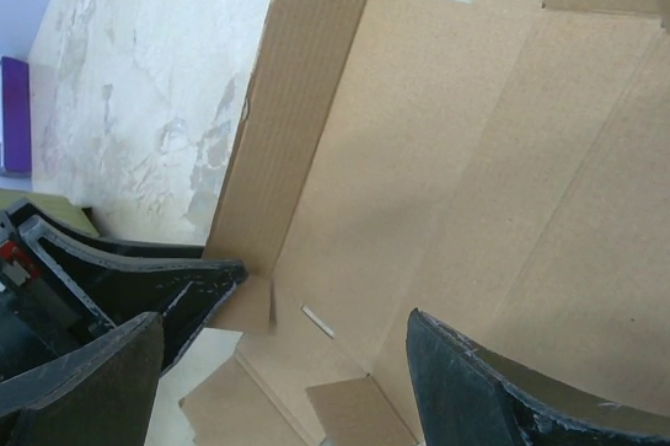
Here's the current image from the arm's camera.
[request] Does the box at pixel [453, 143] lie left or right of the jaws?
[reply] Should be right.
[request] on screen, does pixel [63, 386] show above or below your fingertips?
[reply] In the photo, pixel [63, 386] is below the fingertips.
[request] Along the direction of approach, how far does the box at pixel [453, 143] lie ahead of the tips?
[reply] It's 9.4 cm.
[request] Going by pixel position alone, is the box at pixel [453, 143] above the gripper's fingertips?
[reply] Yes.
